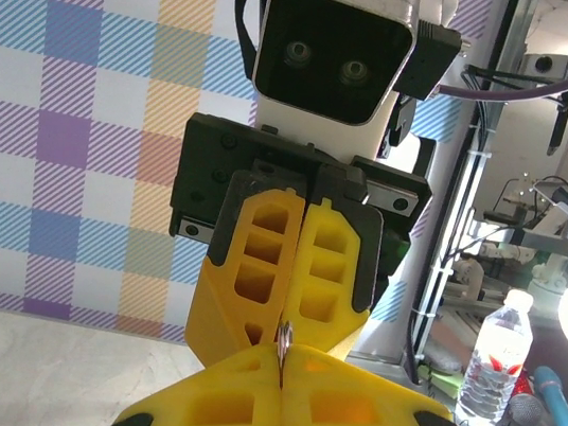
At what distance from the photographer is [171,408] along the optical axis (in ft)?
0.215

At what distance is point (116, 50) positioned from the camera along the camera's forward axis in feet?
2.215

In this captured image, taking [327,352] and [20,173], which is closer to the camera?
[327,352]

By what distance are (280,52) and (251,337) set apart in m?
0.086

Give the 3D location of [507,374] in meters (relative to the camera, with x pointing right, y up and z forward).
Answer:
(0.339, -0.245, 0.633)

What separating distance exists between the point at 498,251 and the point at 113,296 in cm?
102.9

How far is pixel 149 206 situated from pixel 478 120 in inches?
22.96

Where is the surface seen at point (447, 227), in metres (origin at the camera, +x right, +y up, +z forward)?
(0.284, -0.025, 0.724)

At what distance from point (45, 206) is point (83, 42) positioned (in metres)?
0.292

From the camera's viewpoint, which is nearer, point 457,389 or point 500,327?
point 500,327

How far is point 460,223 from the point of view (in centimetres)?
72.7

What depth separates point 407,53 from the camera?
11.8 centimetres

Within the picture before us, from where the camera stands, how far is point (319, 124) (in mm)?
182

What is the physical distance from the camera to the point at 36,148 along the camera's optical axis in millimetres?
710

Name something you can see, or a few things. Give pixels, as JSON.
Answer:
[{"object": "thin silver keyring", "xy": [283, 342]}]

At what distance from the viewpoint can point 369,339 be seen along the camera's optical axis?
80.5cm

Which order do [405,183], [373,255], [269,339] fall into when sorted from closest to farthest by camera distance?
[269,339]
[373,255]
[405,183]

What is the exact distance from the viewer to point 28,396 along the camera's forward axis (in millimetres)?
529
